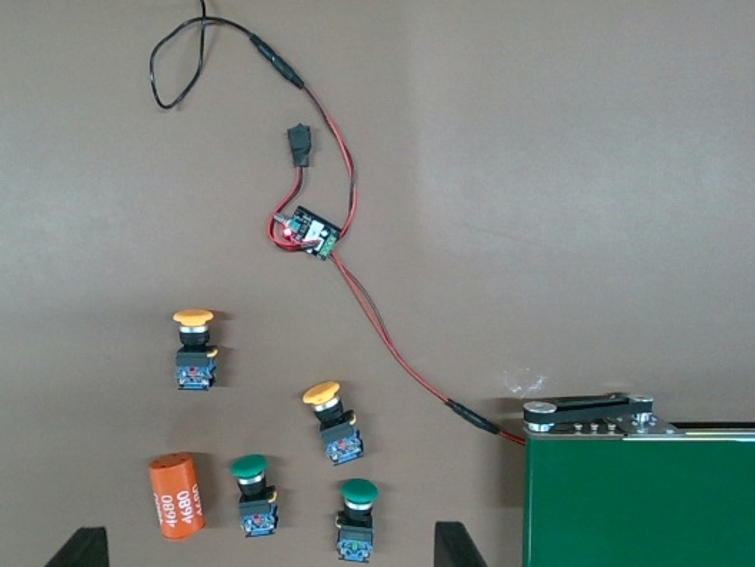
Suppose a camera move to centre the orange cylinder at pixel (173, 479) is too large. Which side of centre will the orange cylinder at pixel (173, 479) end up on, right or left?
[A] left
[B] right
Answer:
B
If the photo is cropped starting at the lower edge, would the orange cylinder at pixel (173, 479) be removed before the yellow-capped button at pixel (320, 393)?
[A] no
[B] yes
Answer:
B
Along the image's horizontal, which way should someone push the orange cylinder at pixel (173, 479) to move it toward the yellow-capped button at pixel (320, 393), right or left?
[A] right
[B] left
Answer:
A
